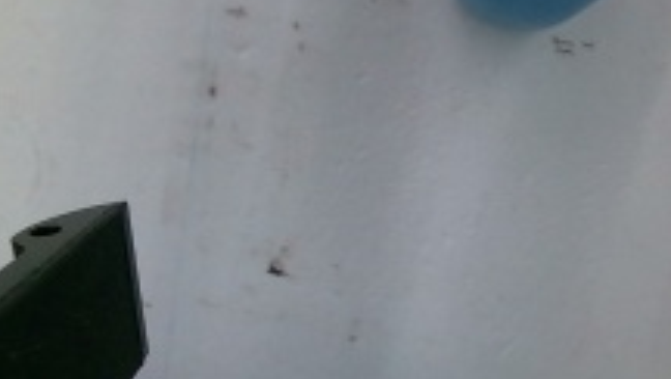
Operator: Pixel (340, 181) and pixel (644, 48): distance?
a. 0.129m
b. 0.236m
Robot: a
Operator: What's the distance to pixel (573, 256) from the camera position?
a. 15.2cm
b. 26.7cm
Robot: b
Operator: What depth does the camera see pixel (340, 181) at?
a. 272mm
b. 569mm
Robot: a
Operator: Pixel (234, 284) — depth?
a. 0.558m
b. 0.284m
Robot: b
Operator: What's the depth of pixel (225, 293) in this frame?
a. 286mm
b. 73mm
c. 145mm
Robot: a
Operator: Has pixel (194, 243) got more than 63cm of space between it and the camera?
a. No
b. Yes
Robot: a
